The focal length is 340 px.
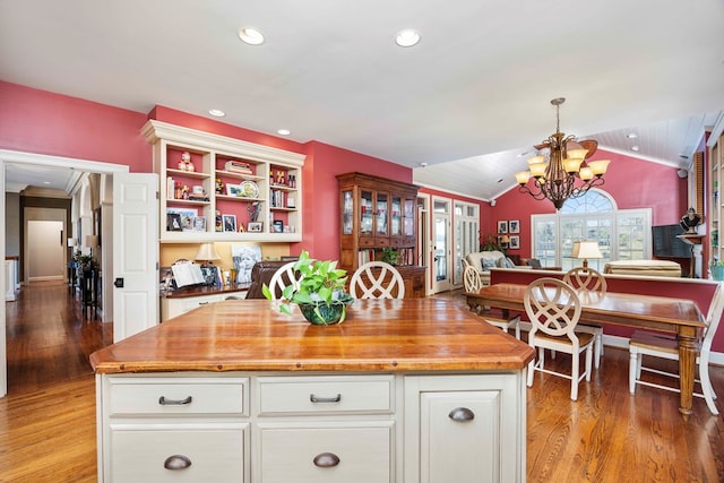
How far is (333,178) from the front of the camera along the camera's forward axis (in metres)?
4.71

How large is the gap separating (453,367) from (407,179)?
514 centimetres

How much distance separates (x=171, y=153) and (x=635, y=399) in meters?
4.86

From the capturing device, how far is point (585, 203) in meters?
8.84

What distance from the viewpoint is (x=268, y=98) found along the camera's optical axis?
320 cm

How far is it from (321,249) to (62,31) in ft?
10.3

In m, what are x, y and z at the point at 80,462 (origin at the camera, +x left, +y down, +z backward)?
(1.63, 1.28, -1.95)

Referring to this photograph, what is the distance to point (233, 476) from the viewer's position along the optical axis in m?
1.17

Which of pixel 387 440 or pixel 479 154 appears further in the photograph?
pixel 479 154

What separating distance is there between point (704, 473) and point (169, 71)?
4373mm

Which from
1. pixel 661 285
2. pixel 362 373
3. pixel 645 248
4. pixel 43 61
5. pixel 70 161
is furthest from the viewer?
pixel 645 248

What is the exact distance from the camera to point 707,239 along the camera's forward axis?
4.98 metres

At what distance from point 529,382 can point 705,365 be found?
3.90 ft

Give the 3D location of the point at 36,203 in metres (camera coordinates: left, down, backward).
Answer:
(9.03, -1.07, -9.34)

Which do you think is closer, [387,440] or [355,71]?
[387,440]

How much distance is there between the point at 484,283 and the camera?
25.7ft

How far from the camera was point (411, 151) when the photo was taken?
4988 mm

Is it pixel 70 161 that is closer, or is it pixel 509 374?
pixel 509 374

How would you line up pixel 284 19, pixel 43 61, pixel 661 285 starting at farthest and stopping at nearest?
pixel 661 285 > pixel 43 61 > pixel 284 19

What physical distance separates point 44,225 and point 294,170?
34.9ft

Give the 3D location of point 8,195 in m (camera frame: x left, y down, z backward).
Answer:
(9.18, -1.20, -8.74)

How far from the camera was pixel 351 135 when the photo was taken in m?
4.25

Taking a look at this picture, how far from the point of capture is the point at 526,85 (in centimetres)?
288
